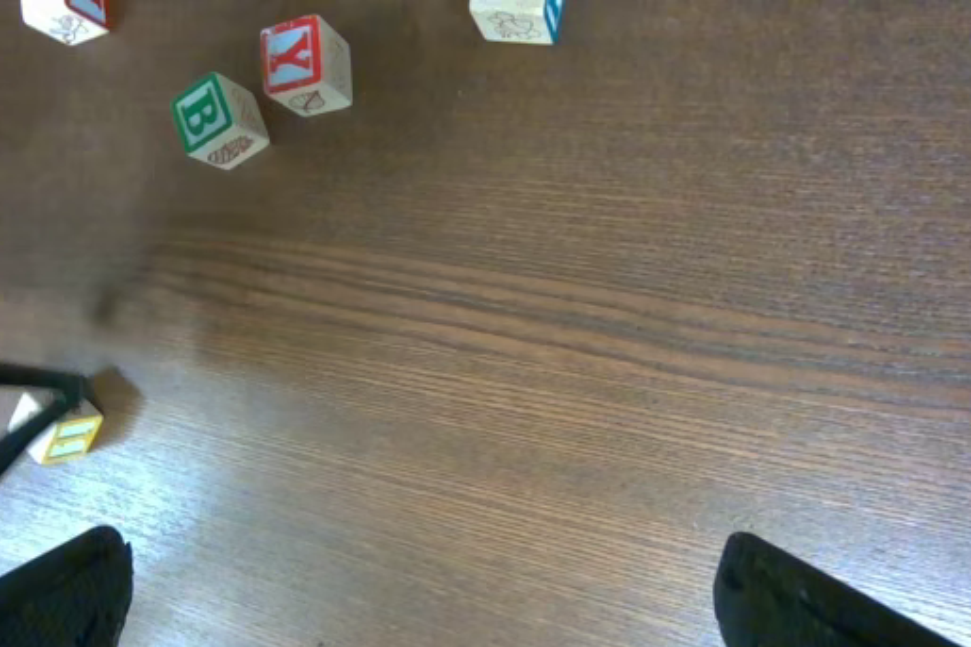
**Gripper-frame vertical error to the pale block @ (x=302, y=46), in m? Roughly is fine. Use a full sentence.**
The up/down move of the end effector in its own frame that lines it up with the pale block @ (x=302, y=46) is 0.08 m up.

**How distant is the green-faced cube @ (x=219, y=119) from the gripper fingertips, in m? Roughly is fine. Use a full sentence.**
Distance from the claw tips to the green-faced cube @ (x=219, y=119) is estimated at 0.26 m.

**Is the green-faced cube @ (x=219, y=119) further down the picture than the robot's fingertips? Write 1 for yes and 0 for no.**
0.

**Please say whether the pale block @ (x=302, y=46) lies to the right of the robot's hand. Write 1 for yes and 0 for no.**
0

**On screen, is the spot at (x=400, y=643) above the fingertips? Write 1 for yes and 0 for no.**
0.

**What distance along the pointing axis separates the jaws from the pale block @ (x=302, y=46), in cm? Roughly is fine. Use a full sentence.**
To be level with the pale block @ (x=302, y=46), the gripper must still advance 23 cm.

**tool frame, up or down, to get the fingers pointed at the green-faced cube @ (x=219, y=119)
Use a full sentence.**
To aim directly at the green-faced cube @ (x=219, y=119), the end effector must shift, in its own frame, up.

